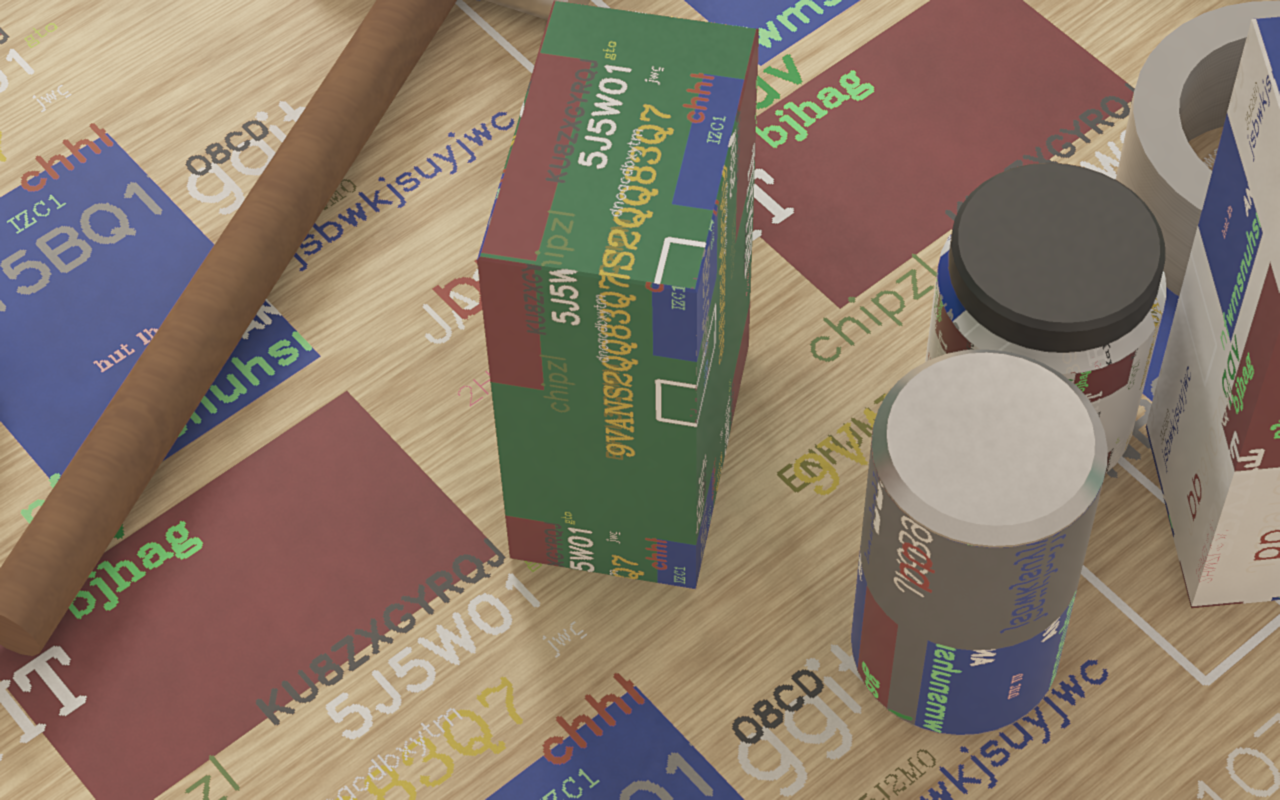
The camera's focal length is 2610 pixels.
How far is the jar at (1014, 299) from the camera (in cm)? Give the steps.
Actual size ≈ 7.0 cm
Edges: (936, 280), (1156, 335)
Size in pixels = √((1156 − 936)² + (335 − 280)²) = 227 px
Distance = focal length × actual size ÷ size in pixels = 2610 × 7.0 ÷ 227 = 80.5 cm
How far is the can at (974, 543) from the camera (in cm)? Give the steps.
Actual size ≈ 6.4 cm
Edges: (863, 516), (1081, 569)
Size in pixels = √((1081 − 863)² + (569 − 516)²) = 224 px
Distance = focal length × actual size ÷ size in pixels = 2610 × 6.4 ÷ 224 = 74.6 cm
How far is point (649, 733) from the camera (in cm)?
81.6
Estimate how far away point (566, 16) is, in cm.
76.9
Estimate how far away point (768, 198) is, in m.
0.936
